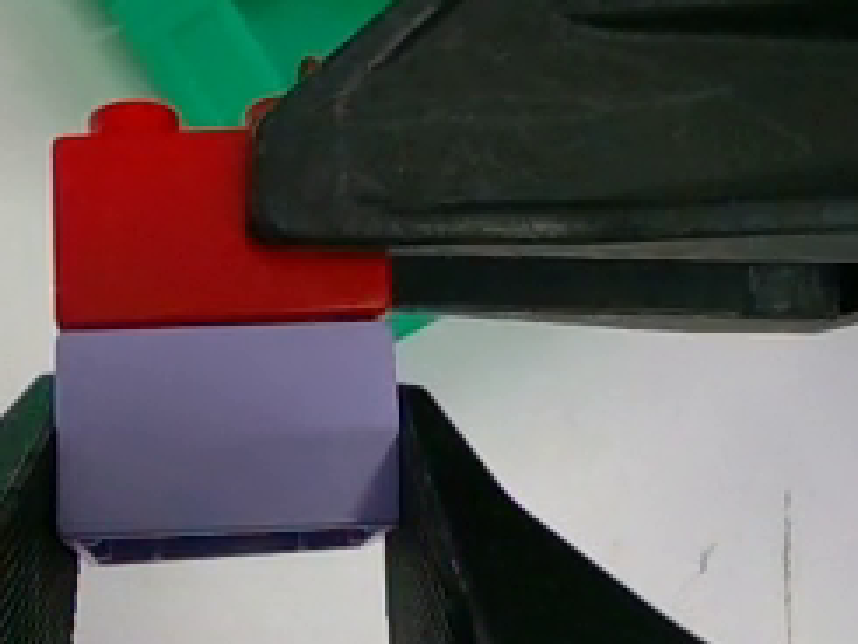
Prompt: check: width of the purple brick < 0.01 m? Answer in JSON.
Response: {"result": false}

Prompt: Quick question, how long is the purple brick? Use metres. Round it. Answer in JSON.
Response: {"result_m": 0.03}

